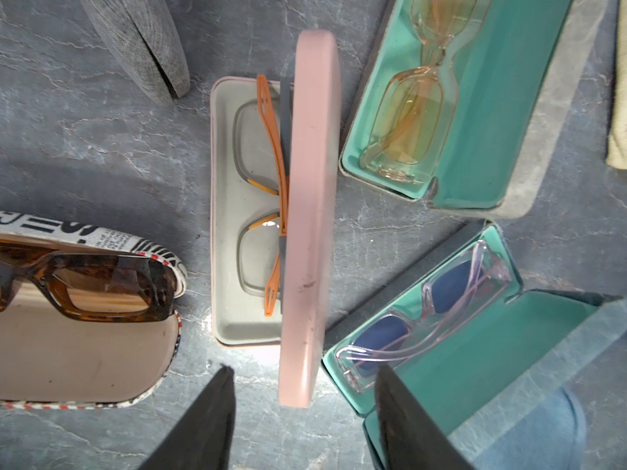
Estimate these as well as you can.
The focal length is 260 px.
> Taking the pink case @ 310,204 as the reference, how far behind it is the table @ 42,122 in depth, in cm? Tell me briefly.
Around 4.1 centimetres, I think.
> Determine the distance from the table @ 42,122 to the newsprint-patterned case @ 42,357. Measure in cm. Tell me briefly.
13.2 centimetres
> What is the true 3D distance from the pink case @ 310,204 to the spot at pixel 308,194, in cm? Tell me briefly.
I'd say 0.4 centimetres.
